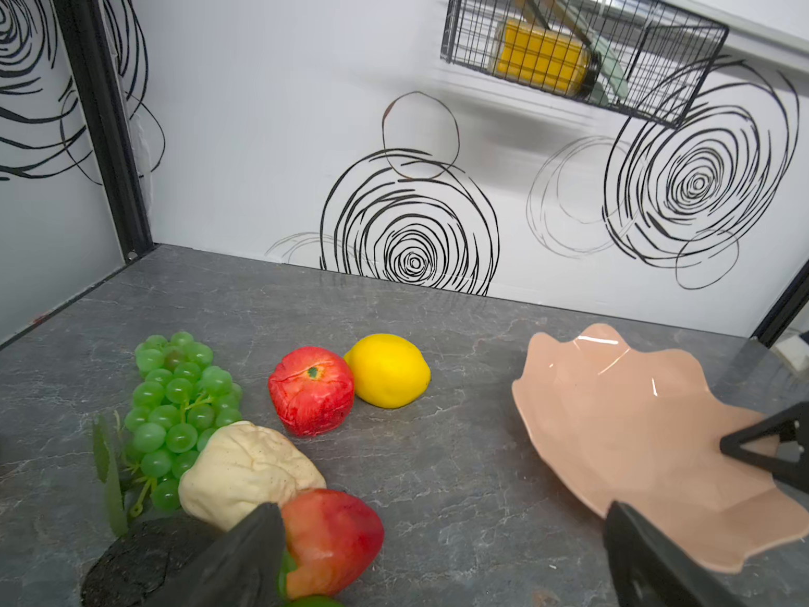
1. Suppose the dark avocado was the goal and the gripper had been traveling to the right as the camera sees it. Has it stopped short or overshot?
Overshot
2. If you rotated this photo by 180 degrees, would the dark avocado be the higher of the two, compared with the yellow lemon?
Yes
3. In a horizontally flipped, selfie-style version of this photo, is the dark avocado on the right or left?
Right
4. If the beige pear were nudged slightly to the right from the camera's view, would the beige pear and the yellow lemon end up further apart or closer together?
Closer together
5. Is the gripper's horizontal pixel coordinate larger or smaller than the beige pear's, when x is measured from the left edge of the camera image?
Larger
